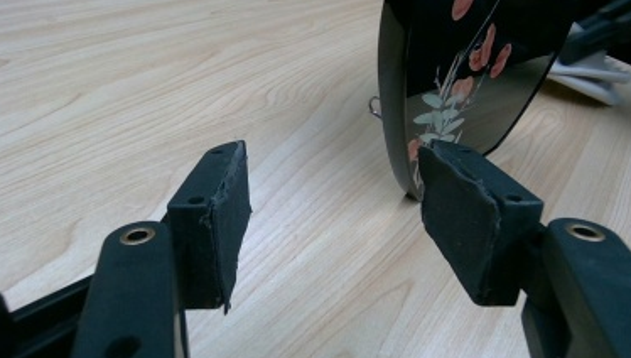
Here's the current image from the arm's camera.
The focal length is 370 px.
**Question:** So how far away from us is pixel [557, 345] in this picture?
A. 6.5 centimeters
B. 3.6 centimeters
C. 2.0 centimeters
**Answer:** A.

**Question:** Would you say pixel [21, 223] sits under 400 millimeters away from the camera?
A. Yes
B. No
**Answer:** A.

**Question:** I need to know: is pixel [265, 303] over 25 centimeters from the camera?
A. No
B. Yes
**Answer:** A.

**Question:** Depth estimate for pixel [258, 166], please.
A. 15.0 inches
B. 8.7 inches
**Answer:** B.

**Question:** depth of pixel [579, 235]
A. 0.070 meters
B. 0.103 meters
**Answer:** A.

